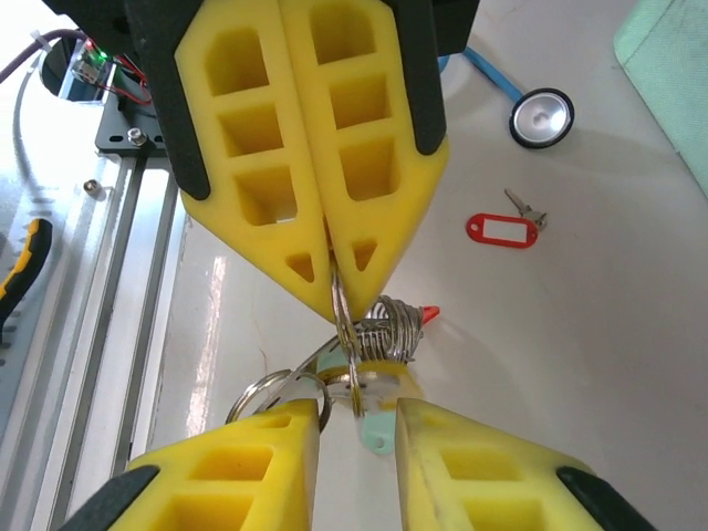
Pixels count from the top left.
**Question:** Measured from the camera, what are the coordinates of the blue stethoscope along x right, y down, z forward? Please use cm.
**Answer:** (14.5, -11.3, 32.7)

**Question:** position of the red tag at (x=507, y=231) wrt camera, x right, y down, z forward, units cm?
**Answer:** (10.9, -2.4, 30.5)

